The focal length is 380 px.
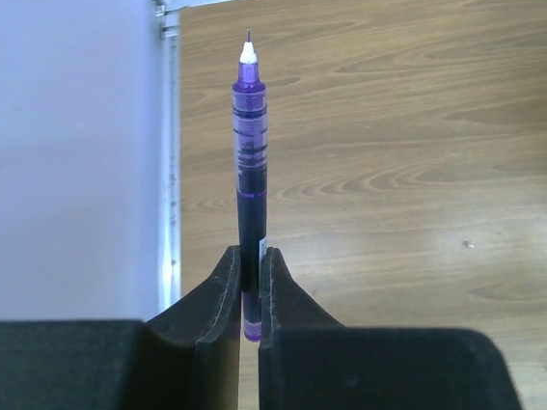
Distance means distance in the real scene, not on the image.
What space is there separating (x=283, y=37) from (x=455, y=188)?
1.054 ft

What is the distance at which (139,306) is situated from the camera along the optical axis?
489 millimetres

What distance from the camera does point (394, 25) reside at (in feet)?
1.745

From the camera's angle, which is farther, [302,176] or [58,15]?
[302,176]

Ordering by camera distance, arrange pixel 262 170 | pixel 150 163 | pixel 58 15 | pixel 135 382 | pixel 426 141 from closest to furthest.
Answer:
pixel 135 382, pixel 262 170, pixel 58 15, pixel 426 141, pixel 150 163

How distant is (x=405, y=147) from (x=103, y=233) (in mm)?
386

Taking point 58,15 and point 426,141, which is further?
point 426,141

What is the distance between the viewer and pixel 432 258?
0.455 metres

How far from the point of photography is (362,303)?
1.492 ft

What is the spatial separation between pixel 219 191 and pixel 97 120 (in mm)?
172

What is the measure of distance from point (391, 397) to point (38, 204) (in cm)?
37.8

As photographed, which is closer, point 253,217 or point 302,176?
point 253,217

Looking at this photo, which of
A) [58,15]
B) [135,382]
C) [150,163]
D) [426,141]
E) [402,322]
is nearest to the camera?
[135,382]

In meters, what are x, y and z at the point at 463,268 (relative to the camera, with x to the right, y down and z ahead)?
(0.226, 0.076, 0.447)

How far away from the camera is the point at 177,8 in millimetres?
607

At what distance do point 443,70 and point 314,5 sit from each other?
8.24 inches

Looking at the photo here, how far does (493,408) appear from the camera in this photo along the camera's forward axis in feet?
0.097

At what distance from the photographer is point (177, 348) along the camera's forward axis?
0.139 ft

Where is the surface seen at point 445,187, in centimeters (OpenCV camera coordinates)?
(21.4, -2.2, 47.1)

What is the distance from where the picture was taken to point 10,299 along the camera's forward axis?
296 millimetres

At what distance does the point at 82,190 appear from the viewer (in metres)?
0.400

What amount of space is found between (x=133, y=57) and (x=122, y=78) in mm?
61

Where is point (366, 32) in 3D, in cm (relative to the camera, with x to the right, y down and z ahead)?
(13.1, -24.5, 53.6)
